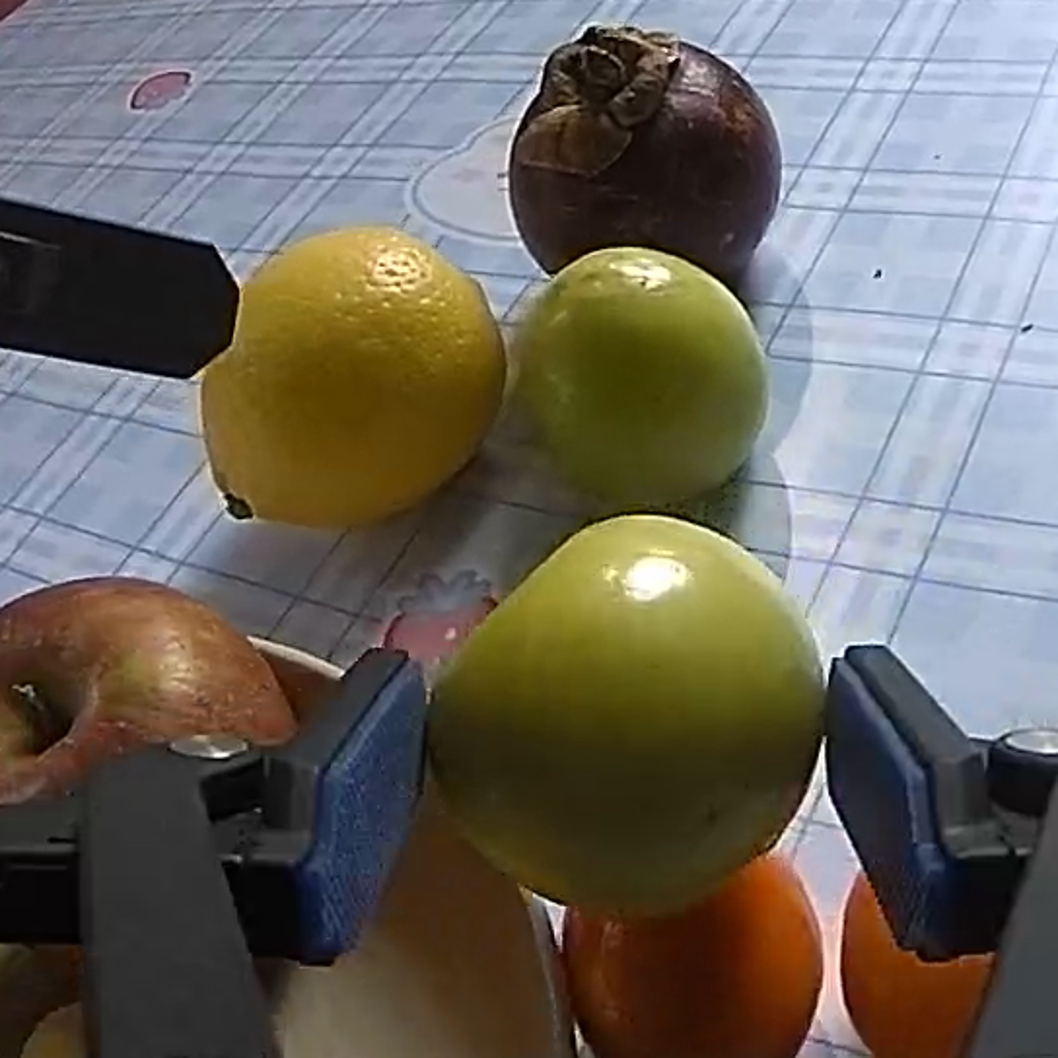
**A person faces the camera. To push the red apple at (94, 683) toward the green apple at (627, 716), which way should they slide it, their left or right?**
left

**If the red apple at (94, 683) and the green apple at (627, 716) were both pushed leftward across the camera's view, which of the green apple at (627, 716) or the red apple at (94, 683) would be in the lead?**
the red apple

